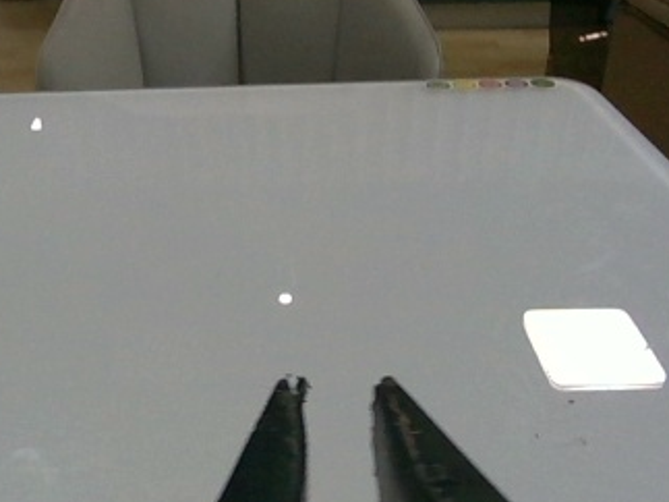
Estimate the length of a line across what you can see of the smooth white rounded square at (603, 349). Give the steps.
Real span ≈ 7.2 cm
Endpoints: (533, 349), (651, 349)
Apparent span = 651 - 533 = 118 px
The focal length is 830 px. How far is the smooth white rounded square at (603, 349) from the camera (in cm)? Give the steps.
Distance from the camera = focal length · real span / apparent span = 830 · 7.2 / 118 = 50.6 cm
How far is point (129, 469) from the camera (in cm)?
42.7
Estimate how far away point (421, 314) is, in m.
0.542
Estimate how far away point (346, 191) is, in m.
0.696
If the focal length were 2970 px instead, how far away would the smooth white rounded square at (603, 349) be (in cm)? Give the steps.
Distance from the camera = focal length · real span / apparent span = 2970 · 7.2 / 118 = 181.2 cm
